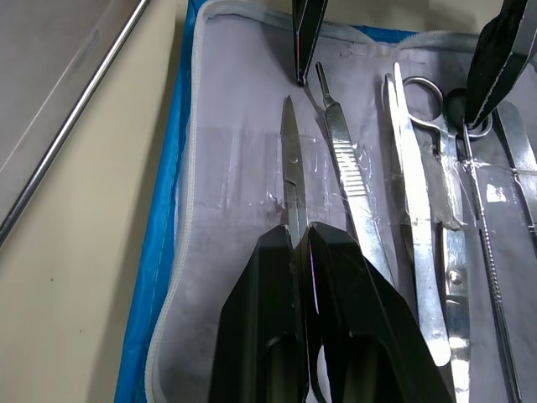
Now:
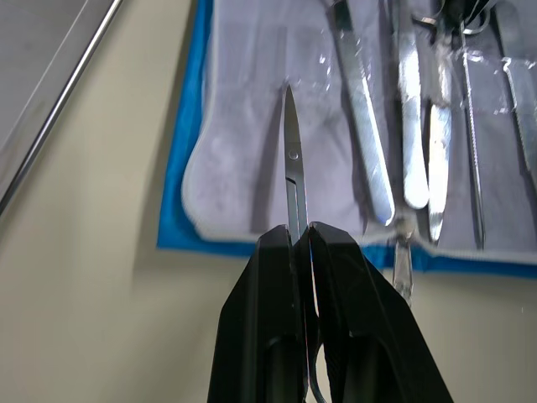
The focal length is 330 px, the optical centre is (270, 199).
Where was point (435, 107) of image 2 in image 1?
[446, 230]
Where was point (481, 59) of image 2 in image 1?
[489, 168]
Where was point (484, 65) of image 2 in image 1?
[494, 175]
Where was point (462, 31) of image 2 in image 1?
[466, 136]
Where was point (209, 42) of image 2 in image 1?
[184, 154]
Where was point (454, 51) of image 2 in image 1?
[460, 161]
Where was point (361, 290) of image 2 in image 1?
on the gripper
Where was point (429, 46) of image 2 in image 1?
[434, 157]
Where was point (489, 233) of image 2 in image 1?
[525, 393]
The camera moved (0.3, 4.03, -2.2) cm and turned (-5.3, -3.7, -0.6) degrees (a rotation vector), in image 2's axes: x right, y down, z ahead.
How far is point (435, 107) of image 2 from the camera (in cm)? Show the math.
In image 1: (446, 230)
Lens distortion: small
Corrected for the turn = (446, 230) rotated by (5.3, 3.7, 0.6) degrees = (473, 202)
Parallax in y = 202 - 107 = 95 px
Pixels from centre = 202 - 199 = 3 px
Depth = (focal length × move down - pixels from centre × move ahead) / parallax = (330 × 4.03 - 3 × (-2.2)) / 95 = (1329.9 - (-6.6)) / 95 = 1336.5 / 95 = 14.1 cm
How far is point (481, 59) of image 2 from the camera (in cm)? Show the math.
In image 1: (489, 168)
Lens distortion: small
Corrected for the turn = (489, 168) rotated by (5.3, 3.7, 0.6) degrees = (525, 137)
Parallax in y = 137 - 59 = 78 px
Pixels from centre = 137 - 199 = -62 px
Depth = (focal length × move down - pixels from centre × move ahead) / parallax = (330 × 4.03 - (-62) × (-2.2)) / 78 = (1329.9 - 136.4) / 78 = 1193.5 / 78 = 15.3 cm
